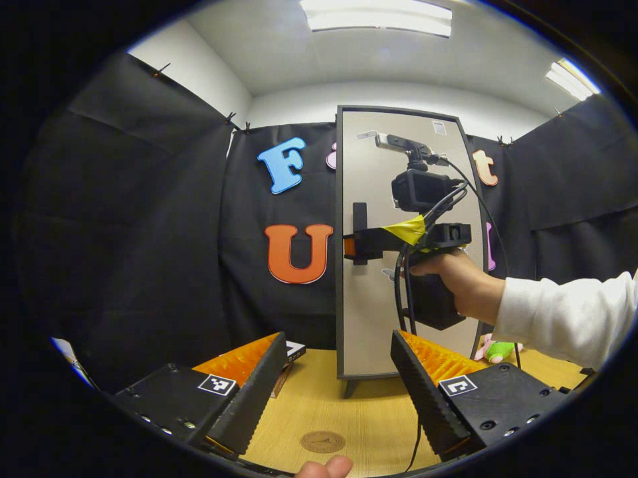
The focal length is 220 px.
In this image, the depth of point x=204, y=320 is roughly 76.7 centimeters.
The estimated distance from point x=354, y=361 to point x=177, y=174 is 100.7 centimeters.
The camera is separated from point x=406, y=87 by 126.3 centimeters.
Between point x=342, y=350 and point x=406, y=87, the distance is 207.6 centimeters.
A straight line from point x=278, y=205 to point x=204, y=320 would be 67.9 centimeters long.
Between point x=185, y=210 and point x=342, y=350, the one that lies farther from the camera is point x=185, y=210.
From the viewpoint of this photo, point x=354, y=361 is 41.7 centimeters away.
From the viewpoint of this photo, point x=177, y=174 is 74.3 centimeters away.
